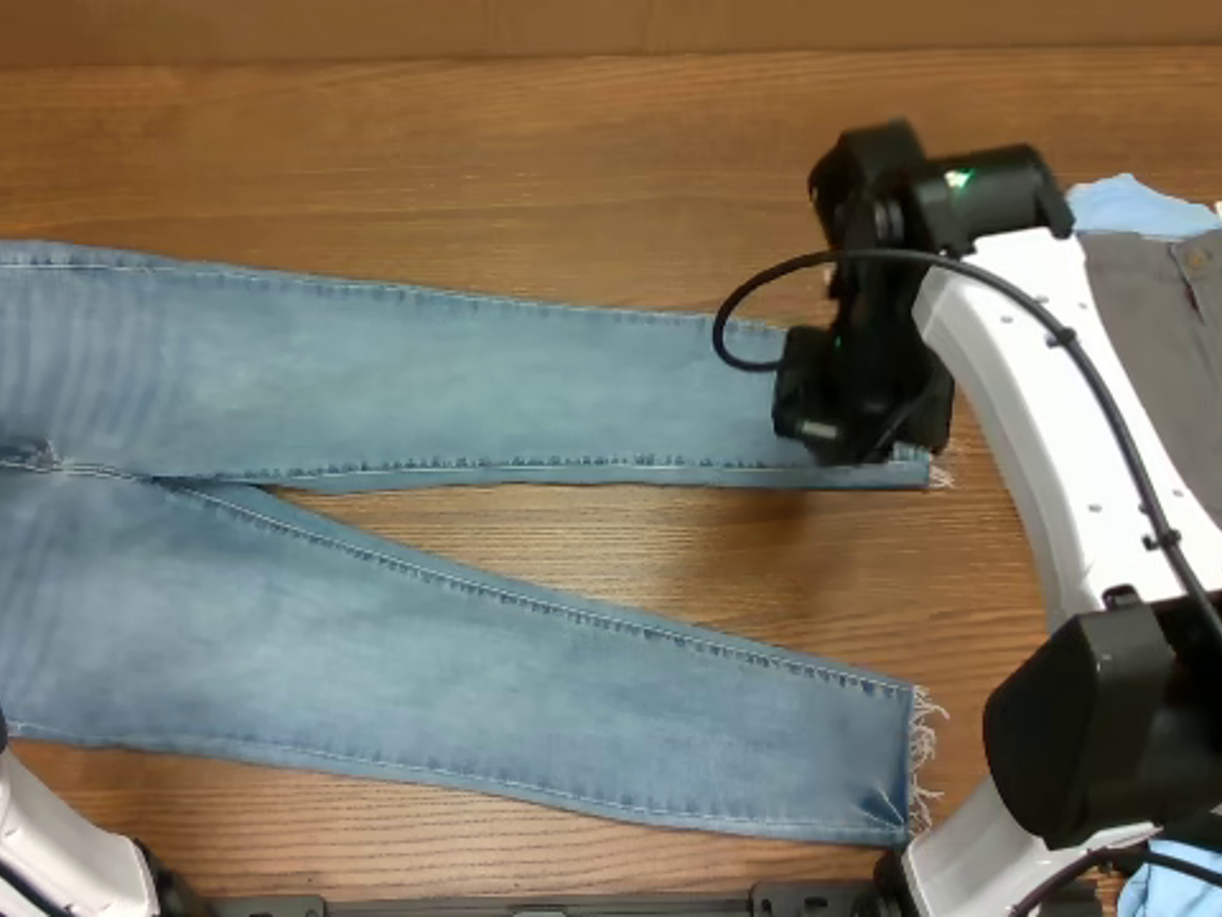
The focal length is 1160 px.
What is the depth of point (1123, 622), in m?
0.43
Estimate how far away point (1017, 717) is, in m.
0.49
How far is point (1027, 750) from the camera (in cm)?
48.6
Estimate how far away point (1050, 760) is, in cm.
46.8
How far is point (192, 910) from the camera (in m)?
0.71
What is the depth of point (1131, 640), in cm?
42.3
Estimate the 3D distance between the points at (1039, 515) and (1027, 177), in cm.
16.5
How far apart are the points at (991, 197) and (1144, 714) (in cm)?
23.8
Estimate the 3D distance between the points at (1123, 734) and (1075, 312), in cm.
18.0
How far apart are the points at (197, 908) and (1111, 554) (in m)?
0.56
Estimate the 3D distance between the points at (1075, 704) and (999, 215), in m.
0.22
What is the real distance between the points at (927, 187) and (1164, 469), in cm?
16.5
